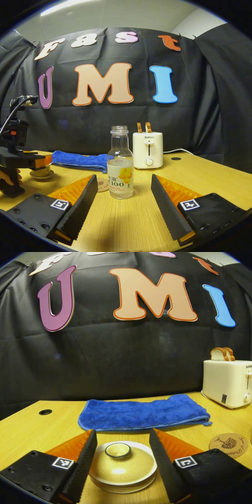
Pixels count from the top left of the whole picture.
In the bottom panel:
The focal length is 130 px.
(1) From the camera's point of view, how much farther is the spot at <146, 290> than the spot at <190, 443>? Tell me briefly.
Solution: Just about 6.7 inches.
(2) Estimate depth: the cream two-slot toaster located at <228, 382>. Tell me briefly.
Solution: I'd say 10.6 inches.
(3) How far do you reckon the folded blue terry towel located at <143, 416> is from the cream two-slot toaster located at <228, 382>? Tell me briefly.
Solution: About 10.8 inches.
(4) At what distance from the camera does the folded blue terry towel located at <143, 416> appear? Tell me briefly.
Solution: I'd estimate 10.5 inches.
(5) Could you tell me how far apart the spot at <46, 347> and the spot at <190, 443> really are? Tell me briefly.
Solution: Somewhere around 24.2 inches.
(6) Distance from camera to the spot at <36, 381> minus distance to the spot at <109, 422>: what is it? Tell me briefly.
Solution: It's 8.2 inches farther away.
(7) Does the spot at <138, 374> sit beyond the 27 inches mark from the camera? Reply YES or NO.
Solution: NO.
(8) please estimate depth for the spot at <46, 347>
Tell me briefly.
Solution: I'd say 17.3 inches.
